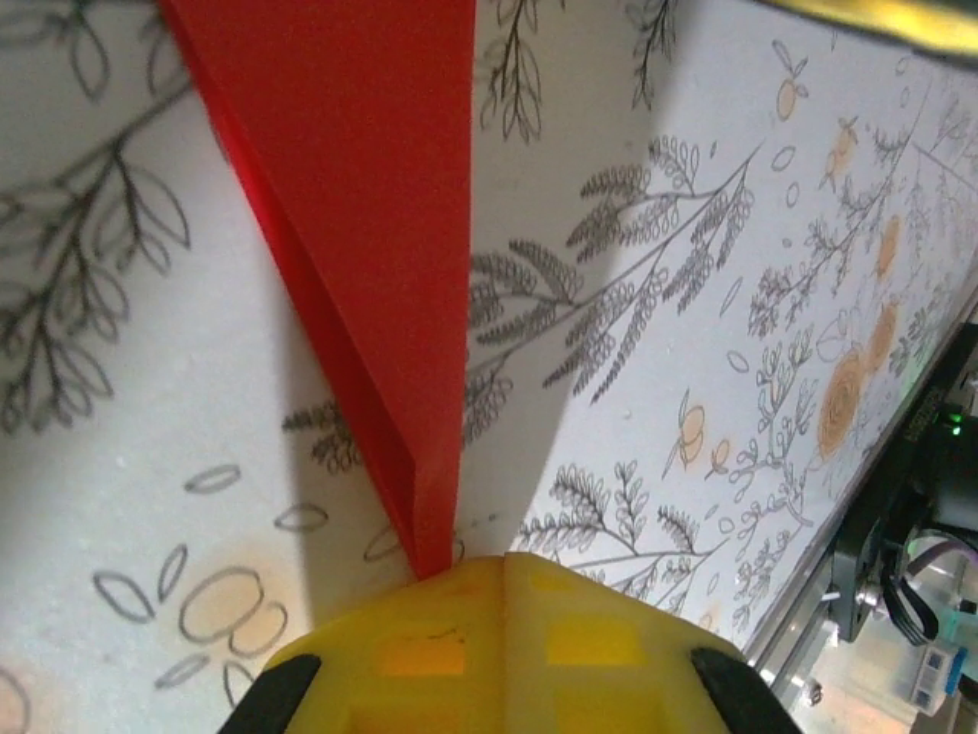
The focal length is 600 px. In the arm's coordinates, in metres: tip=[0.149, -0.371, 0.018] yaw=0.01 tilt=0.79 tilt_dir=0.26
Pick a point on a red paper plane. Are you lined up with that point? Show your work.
Red paper plane: pixel (367, 199)
Spot straight below the gripper: (492, 577)
Error right in the image ≈ -0.020 m
Error up in the image ≈ 0.058 m
Image right, in the arm's axes = (cos(yaw), sin(yaw)) = (cos(0.01), sin(0.01)) = (1.000, 0.010)
Image up, in the arm's axes = (-sin(yaw), cos(yaw)) = (-0.010, 1.000)
Move = error right · image right + error up · image up = -0.020 · (1.000, 0.010) + 0.058 · (-0.010, 1.000) = (-0.021, 0.058) m
New position = tip + move = (0.149, -0.371) + (-0.021, 0.058) = (0.128, -0.313) m
Length of the move = √((-0.021)² + 0.058²) = 0.062 m
Lined up (within 0.02 m)? 0.062 ≥ 0.02, so no
